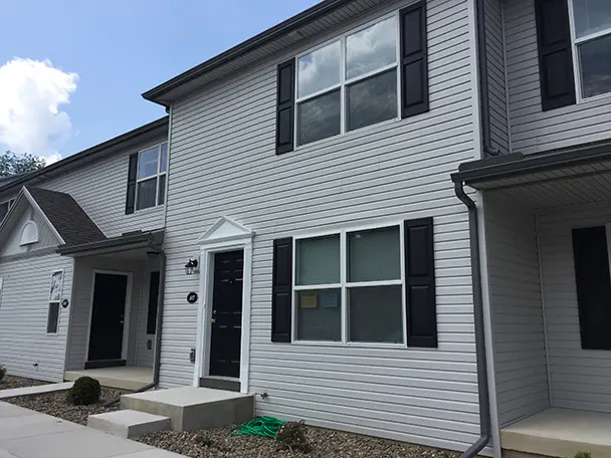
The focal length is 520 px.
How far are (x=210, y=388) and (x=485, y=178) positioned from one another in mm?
5041

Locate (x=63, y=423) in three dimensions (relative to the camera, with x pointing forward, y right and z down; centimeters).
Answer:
(685, -320, 258)

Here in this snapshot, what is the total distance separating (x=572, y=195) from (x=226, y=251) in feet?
15.9

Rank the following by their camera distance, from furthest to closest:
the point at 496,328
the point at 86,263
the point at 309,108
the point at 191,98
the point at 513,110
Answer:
the point at 86,263
the point at 191,98
the point at 309,108
the point at 513,110
the point at 496,328

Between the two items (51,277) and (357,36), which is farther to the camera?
(51,277)

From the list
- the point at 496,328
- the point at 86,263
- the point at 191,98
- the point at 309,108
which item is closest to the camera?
the point at 496,328

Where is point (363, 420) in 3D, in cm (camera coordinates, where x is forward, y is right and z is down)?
(581, 65, 215)

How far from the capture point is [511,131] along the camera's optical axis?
6000mm

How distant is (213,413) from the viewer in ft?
21.4

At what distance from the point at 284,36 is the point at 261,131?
138 centimetres

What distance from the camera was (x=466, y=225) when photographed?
17.4ft

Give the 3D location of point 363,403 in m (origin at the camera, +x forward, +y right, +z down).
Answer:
(5.86, 0.65, 1.97)

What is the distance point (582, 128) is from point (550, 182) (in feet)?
3.71

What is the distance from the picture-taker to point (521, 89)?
601cm

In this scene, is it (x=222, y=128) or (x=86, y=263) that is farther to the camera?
(x=86, y=263)

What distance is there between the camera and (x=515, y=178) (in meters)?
4.81

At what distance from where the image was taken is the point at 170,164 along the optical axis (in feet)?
30.6

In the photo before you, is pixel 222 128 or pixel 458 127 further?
pixel 222 128

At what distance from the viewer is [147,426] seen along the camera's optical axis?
240 inches

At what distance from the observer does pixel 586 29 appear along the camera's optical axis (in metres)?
5.66

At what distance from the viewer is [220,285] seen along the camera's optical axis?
8109 mm

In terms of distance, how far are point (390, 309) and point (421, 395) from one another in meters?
0.97

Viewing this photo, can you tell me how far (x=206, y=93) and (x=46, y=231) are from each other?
559cm
